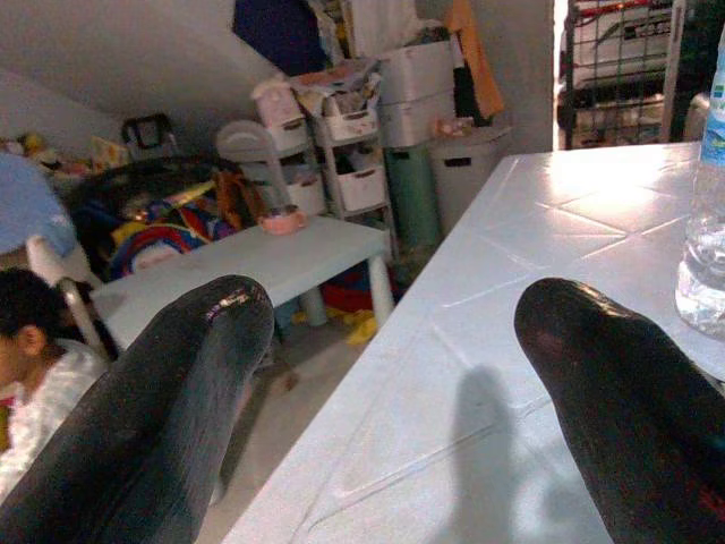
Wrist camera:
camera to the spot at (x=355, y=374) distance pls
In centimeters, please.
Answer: roughly 26.0 cm
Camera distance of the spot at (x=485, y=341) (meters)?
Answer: roughly 0.268 m
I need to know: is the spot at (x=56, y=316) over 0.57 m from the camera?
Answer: yes
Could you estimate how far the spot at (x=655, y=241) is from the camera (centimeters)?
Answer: roughly 37.3 cm
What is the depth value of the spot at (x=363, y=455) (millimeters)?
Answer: roughly 204 mm
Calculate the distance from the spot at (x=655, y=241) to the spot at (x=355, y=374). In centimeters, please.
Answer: roughly 27.9 cm
